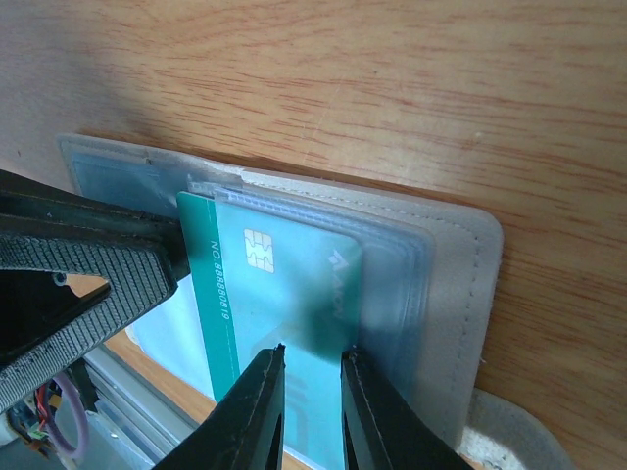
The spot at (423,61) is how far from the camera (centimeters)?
Around 6.1 centimeters.
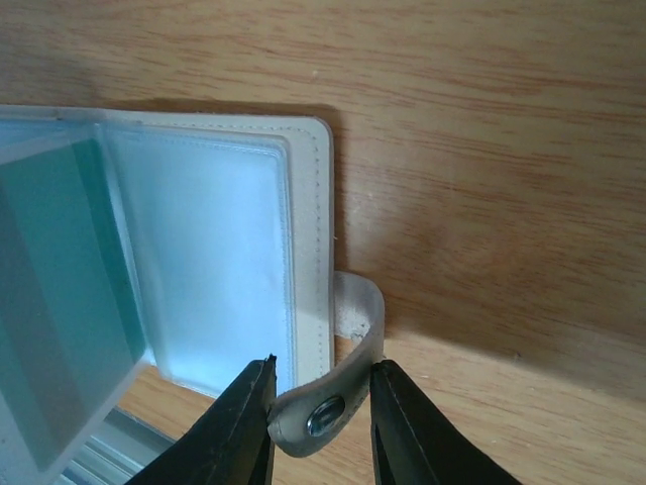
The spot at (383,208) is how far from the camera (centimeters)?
Around 9.7 centimeters.
